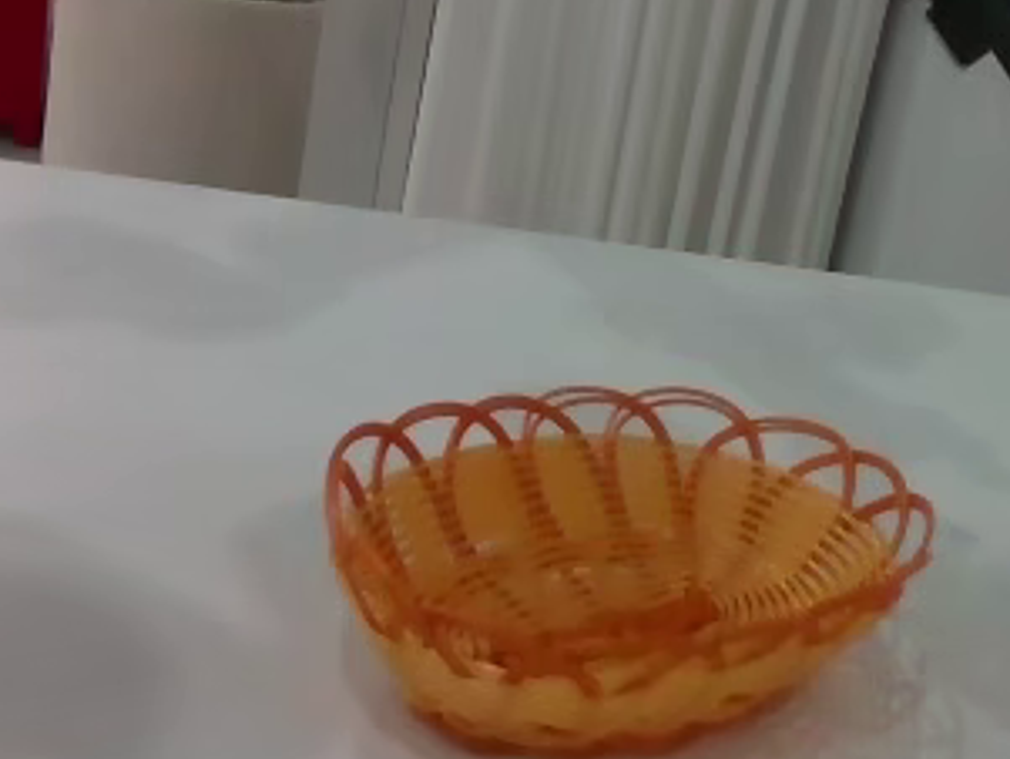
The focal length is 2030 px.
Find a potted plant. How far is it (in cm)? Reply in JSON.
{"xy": [182, 18], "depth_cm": 248.3}
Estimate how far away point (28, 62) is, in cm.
341.7
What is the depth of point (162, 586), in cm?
53.7
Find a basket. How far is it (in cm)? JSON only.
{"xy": [585, 569], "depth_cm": 57.3}
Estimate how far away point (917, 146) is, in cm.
183.1
